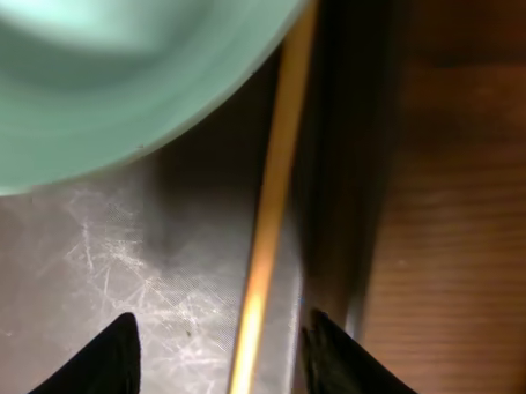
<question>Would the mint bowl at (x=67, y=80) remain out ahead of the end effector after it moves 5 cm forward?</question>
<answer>No</answer>
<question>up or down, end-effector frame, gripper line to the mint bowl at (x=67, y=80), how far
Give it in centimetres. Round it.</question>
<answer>up by 6</answer>
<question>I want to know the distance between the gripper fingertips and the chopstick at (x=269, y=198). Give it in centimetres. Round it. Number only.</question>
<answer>4</answer>
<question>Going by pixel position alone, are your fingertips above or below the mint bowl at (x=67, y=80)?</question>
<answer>Below</answer>
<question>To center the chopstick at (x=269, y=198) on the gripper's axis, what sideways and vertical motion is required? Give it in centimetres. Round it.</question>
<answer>right by 2 and up by 3</answer>
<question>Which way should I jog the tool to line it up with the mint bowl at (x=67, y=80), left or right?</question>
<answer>left</answer>
